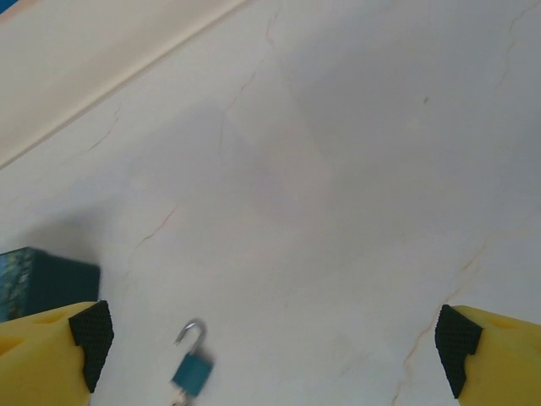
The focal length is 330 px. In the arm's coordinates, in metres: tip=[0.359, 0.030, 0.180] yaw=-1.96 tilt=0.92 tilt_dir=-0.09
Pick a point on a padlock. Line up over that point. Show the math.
Padlock: pixel (192, 374)
Where the gripper would land: (356, 335)
Offset right in the image ≈ -0.127 m
Offset up in the image ≈ -0.030 m
Image right, in the arm's axes = (cos(yaw), sin(yaw)) = (cos(-1.96), sin(-1.96)) = (-0.379, -0.925)
Image up, in the arm's axes = (-sin(yaw), cos(yaw)) = (0.925, -0.379)
Move = offset right × image right + offset up × image up = -0.127 × (-0.379, -0.925) + (-0.030) × (0.925, -0.379) = (0.020, 0.129) m
Target = tip + move = (0.359, 0.030) + (0.020, 0.129) = (0.379, 0.159) m
Length of the move = √(0.020² + 0.129²) = 0.131 m
Lined up already (within 0.02 m)? 0.131 ≥ 0.02, so no
